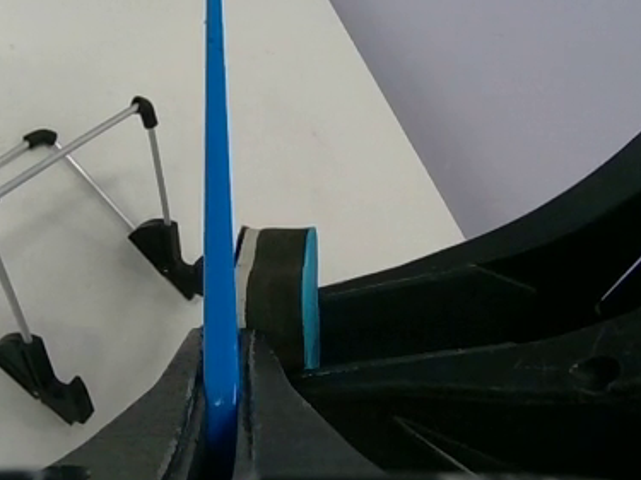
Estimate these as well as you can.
In this picture, how far from the camera is point column 33, row 99?
(a) 68.3 inches
(b) 10.7 inches
(c) 36.8 inches
(d) 19.9 inches

(d)

In this picture, how far from the camera is point column 419, row 470?
(a) 2.9 inches
(b) 6.3 inches

(b)

In this picture, how far from the camera is point column 387, row 311?
(a) 2.3 inches
(b) 1.3 inches
(c) 4.1 inches
(d) 7.1 inches

(d)

In this picture, how far from the camera is point column 334, row 62?
(a) 33.0 inches
(b) 16.6 inches

(a)

In this picture, how far from the camera is point column 267, row 410?
(a) 3.7 inches
(b) 5.7 inches
(c) 8.6 inches

(a)

In this picture, how far from the camera is point column 505, row 241?
(a) 12.8 inches
(b) 7.0 inches

(b)

Please tell me the depth of point column 323, row 465 as seen from the camera.
(a) 5.3 inches
(b) 3.0 inches

(b)

